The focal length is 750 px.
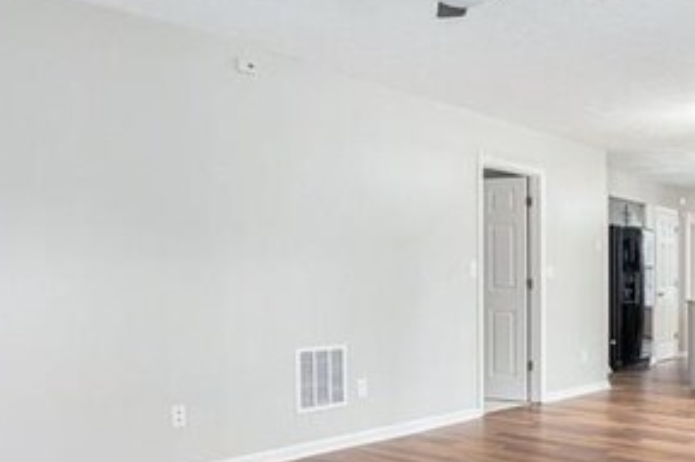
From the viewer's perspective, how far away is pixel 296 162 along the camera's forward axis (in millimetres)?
4908

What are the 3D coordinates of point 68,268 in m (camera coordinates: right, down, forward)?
(-1.30, 0.20, 4.01)

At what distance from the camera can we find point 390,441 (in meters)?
5.16

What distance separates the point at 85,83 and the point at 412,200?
2.33 metres

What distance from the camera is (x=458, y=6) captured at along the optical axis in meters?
2.73

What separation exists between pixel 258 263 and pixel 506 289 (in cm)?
287

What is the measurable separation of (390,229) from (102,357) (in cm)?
214

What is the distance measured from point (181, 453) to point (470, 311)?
255cm

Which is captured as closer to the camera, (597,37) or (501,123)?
(597,37)

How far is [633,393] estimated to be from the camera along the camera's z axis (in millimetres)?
6846

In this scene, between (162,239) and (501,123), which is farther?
(501,123)

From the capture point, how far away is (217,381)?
4.49m

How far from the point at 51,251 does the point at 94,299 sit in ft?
1.01

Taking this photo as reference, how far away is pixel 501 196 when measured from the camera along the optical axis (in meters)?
6.86

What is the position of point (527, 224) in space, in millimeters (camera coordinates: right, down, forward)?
(1643, -57, 6649)

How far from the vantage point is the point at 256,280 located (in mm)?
4680

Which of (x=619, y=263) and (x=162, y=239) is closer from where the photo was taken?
(x=162, y=239)

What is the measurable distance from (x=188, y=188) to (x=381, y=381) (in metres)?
1.89

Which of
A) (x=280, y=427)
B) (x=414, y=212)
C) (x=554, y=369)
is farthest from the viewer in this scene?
(x=554, y=369)

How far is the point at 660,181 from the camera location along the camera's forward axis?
31.7 feet

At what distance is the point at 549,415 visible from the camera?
19.4 feet

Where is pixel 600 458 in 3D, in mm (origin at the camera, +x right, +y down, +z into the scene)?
(1568, 1420, 4393)

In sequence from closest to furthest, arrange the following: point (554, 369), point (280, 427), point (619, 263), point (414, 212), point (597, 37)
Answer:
1. point (597, 37)
2. point (280, 427)
3. point (414, 212)
4. point (554, 369)
5. point (619, 263)
